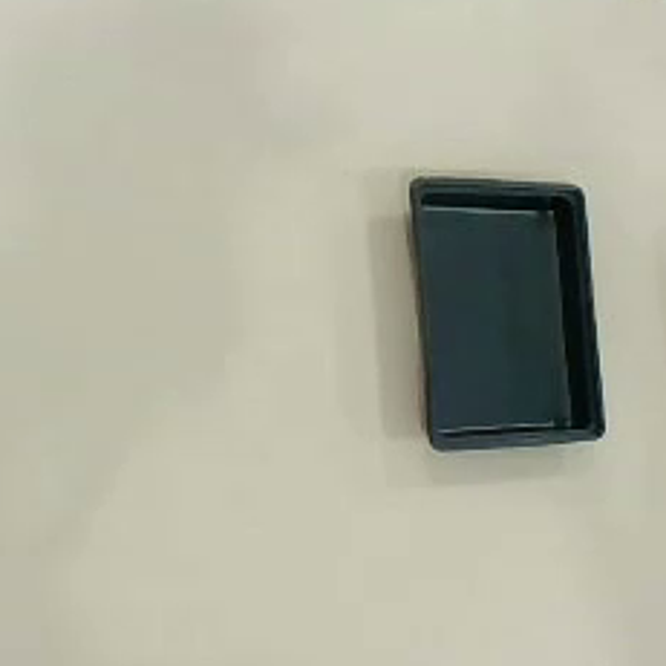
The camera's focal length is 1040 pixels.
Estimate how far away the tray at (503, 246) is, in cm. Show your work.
Physical size ≈ 12.8 cm
Edge pixels: (421, 316), (591, 304)
Apparent size = √((591 - 421)² + (316 - 304)²) = 170 px
Depth = focal length × physical size / apparent size = 1040 × 12.8 / 170 = 78.3 cm
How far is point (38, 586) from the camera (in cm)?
61.5
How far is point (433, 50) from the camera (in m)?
0.743
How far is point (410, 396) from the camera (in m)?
0.719
